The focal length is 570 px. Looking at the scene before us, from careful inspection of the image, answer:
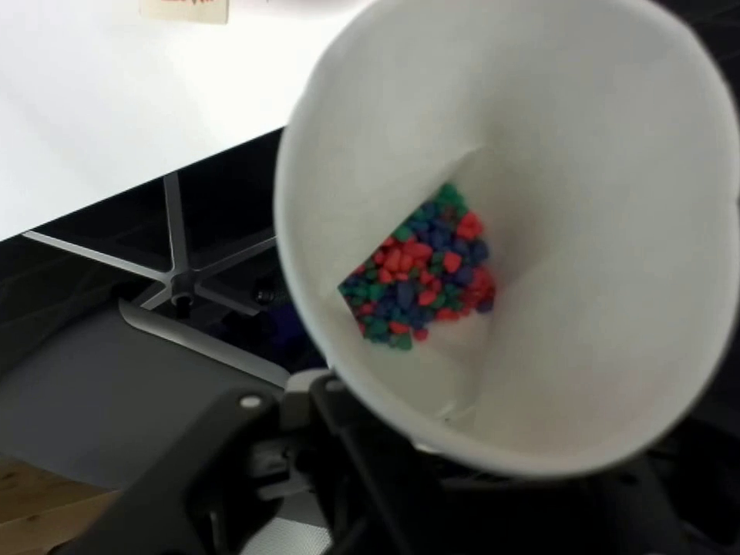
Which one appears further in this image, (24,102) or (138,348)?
(138,348)

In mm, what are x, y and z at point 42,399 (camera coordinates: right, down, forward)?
(-518, 194, 857)

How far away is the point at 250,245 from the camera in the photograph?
4.033ft

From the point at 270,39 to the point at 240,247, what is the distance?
40.32 inches

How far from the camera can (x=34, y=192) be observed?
262mm

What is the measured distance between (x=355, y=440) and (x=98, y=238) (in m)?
1.284

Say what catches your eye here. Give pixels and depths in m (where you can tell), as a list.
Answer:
- office chair (99, 401): 0.879 m
- white paper cup (568, 253)

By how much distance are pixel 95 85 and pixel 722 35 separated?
52.74 inches

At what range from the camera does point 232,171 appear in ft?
3.918

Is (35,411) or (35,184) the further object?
(35,411)

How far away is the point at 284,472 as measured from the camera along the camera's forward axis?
114mm

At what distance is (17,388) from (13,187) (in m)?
0.734

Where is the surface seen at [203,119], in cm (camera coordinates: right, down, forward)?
(-7.7, -7.3, 25.5)

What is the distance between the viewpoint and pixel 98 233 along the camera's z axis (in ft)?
4.030

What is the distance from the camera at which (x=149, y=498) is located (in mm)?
83

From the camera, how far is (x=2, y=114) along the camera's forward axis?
0.753ft

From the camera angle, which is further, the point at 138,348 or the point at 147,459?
the point at 147,459

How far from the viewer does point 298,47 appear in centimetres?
24.0
